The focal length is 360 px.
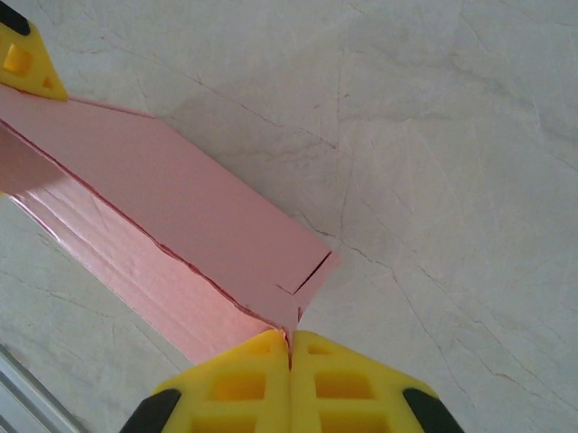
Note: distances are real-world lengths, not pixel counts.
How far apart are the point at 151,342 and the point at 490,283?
0.229 m

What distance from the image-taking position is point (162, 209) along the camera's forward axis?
0.119 metres

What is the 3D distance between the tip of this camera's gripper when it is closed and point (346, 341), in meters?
0.149

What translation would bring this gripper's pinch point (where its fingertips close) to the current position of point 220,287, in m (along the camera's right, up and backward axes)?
(-0.020, 0.015, -0.007)

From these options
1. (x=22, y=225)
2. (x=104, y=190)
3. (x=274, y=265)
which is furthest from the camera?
(x=22, y=225)

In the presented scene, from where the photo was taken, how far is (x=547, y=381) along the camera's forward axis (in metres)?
0.211

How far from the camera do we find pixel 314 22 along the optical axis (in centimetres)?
21.4

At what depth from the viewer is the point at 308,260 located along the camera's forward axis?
0.158m

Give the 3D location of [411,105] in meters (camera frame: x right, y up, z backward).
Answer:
(0.075, 0.067, -0.209)

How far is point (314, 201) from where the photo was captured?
224 millimetres

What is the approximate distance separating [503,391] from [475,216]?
10.9cm

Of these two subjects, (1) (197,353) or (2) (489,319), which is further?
(2) (489,319)

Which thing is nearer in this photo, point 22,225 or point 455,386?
point 455,386

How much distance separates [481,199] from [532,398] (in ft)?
0.411

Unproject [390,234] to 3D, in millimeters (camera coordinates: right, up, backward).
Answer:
(65, -11, -218)

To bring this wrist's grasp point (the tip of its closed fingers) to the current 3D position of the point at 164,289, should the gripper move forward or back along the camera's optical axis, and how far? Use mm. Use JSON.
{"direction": "forward", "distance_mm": 25}

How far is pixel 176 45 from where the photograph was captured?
23.0cm

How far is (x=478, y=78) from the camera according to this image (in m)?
0.202

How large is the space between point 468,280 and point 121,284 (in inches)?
7.51

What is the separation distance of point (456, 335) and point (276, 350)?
18.0 centimetres

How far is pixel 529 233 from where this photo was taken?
0.673ft

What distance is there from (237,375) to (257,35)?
20.9 centimetres

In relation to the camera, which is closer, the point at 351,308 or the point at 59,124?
the point at 59,124

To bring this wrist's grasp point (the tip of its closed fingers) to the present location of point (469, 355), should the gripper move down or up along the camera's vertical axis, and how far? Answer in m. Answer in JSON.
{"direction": "down", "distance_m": 0.050}

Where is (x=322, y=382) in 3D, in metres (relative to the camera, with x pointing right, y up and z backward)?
(0.008, -0.033, -0.072)

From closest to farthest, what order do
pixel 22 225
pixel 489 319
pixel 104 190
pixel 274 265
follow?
pixel 104 190 → pixel 274 265 → pixel 489 319 → pixel 22 225

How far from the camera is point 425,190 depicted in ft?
0.697
